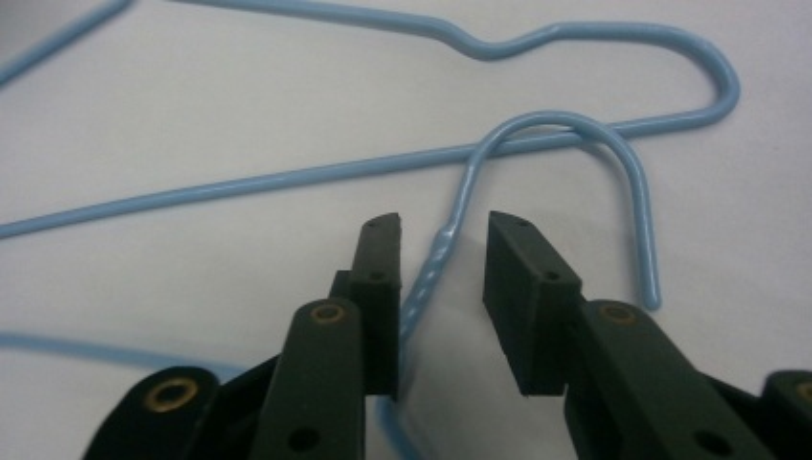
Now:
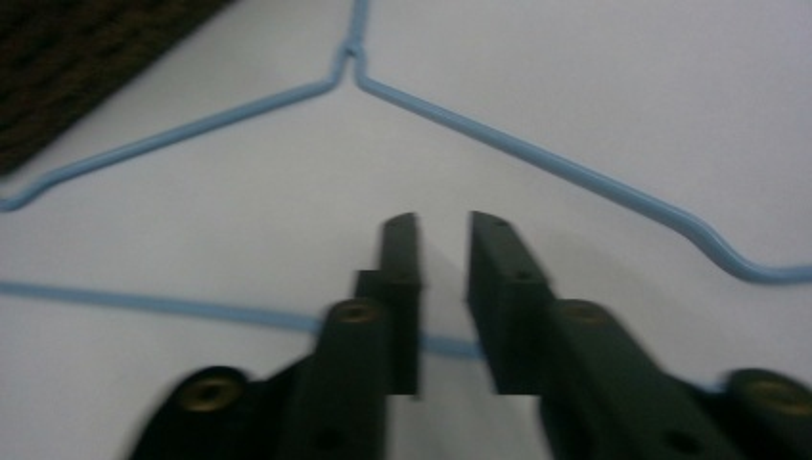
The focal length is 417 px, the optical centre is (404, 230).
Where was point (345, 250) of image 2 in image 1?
[165, 138]
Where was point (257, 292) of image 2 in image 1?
[96, 196]
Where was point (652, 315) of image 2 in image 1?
[419, 110]
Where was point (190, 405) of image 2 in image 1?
on the gripper
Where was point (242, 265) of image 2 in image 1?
[79, 179]
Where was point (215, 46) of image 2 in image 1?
out of view
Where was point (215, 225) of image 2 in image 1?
[49, 153]
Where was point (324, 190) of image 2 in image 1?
[140, 95]
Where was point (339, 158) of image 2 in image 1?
[148, 64]
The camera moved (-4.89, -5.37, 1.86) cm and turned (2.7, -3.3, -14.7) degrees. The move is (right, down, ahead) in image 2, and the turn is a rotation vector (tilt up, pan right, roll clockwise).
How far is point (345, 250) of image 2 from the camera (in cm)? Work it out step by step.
Match in image 1: (165, 138)
Lens distortion: small
Corrected for the turn = (165, 138) rotated by (-2.7, 3.3, 14.7) degrees = (225, 108)
Disparity in y = 108 - 250 = -142 px
Pixels from centre = 108 - 230 = -122 px
Depth = (focal length * move down - pixels from centre * move ahead) / disparity = (417 * (-5.37) - (-122) * 1.86) / (-142) = (-2239.29 - (-226.92)) / (-142) = -2012.37 / (-142) = 14.2 cm
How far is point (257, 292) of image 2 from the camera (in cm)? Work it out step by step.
Match in image 1: (96, 196)
Lens distortion: small
Corrected for the turn = (96, 196) rotated by (-2.7, 3.3, 14.7) degrees = (148, 146)
Disparity in y = 146 - 292 = -146 px
Pixels from centre = 146 - 230 = -84 px
Depth = (focal length * move down - pixels from centre * move ahead) / disparity = (417 * (-5.37) - (-84) * 1.86) / (-146) = (-2239.29 - (-156.24)) / (-146) = -2083.05 / (-146) = 14.3 cm
